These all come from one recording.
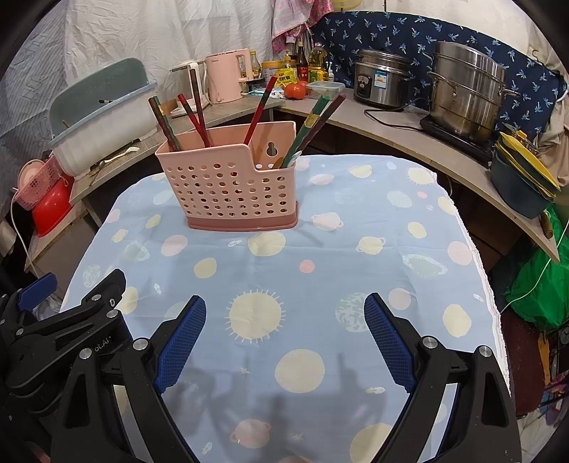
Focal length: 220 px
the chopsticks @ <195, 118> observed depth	26.1 cm
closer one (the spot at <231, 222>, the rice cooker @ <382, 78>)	The spot at <231, 222>
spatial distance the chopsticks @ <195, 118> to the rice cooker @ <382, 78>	78.6 cm
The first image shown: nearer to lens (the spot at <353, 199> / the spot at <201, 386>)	The spot at <201, 386>
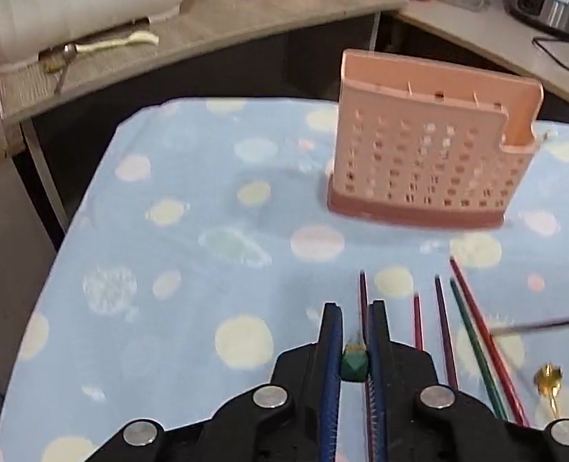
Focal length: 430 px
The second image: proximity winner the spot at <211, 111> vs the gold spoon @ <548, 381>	The gold spoon @ <548, 381>
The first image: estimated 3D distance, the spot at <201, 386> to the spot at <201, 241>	21.3 cm
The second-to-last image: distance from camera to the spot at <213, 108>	71.4 cm
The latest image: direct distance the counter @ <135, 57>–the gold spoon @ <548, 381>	62.0 cm
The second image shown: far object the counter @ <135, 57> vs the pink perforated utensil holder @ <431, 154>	The counter
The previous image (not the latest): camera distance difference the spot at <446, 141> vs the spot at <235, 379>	34.3 cm
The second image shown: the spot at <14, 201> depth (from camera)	57.6 cm
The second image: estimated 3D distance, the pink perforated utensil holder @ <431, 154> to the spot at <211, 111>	29.6 cm
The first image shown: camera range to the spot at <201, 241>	32.7 cm
